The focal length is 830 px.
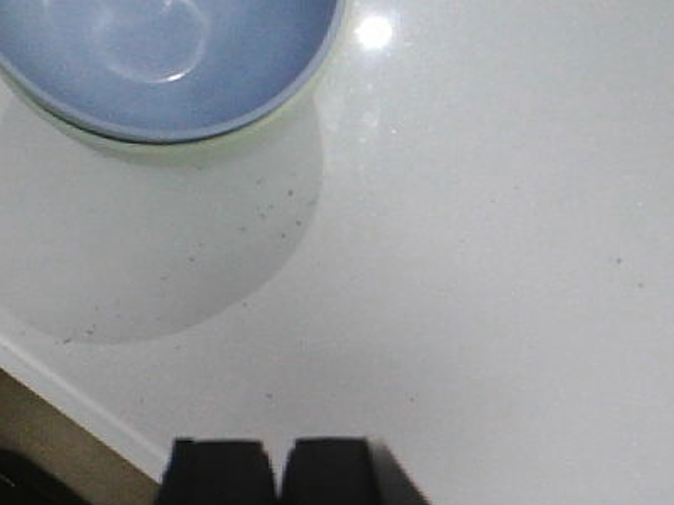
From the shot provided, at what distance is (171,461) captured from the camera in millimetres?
105

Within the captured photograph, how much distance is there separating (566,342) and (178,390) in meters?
0.150

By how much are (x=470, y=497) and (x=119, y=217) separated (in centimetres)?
17.3

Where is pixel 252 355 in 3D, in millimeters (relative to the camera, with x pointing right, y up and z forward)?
(-33, -40, 318)

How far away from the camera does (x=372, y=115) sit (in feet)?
1.157

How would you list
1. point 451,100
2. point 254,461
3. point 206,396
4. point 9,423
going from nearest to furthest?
point 254,461, point 206,396, point 451,100, point 9,423

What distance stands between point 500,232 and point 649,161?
69 millimetres

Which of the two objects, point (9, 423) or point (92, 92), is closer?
point (92, 92)

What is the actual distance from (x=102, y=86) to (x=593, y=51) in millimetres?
208

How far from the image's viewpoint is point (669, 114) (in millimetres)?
362

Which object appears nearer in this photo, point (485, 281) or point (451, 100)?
point (485, 281)

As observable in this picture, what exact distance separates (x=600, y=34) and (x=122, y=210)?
216 mm

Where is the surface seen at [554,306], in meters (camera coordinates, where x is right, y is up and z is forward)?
(0.084, -0.021, 0.333)

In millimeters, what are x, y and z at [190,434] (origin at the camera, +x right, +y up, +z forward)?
(-55, -68, 306)

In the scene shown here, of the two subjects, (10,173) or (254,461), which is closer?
(254,461)

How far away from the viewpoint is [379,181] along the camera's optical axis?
0.344 meters

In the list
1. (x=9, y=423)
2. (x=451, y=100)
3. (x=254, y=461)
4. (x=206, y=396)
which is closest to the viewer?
(x=254, y=461)

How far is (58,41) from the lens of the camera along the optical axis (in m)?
0.330

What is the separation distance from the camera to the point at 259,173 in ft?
1.119

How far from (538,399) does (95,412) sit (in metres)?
0.167

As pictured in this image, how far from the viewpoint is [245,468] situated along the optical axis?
103 mm

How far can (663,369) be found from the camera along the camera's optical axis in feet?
1.079

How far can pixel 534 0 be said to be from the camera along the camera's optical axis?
37.4 cm
